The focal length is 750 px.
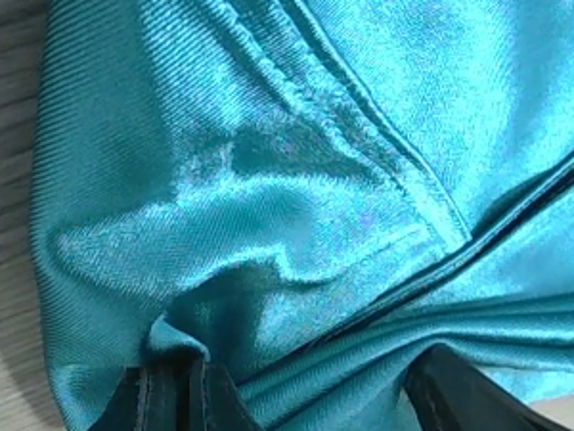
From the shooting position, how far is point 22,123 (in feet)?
0.319

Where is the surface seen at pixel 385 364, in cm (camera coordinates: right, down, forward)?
(2.3, 3.5, 18.0)

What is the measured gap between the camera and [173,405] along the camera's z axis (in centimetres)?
10.8

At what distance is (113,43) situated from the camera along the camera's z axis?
3.82 inches

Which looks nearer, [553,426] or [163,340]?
[163,340]

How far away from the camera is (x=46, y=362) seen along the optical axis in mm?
130

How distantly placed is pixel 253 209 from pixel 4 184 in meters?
0.042

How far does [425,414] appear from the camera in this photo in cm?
17.3

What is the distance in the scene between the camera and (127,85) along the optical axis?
0.334 ft

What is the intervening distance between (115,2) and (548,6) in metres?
0.080

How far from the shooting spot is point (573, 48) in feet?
0.492

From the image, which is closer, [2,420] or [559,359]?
[2,420]

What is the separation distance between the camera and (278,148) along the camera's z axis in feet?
0.406

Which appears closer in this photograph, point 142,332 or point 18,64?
point 18,64

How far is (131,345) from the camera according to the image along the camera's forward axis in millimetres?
134

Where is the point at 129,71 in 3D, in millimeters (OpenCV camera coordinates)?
(-21, -19, 101)

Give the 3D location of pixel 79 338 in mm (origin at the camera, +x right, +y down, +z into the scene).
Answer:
(-36, 21, 127)

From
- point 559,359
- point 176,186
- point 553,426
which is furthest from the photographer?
point 559,359

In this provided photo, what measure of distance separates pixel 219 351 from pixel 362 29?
0.068 meters

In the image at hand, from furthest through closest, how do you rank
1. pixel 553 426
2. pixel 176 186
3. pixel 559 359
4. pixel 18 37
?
pixel 559 359 → pixel 553 426 → pixel 176 186 → pixel 18 37

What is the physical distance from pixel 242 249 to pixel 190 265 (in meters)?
0.010
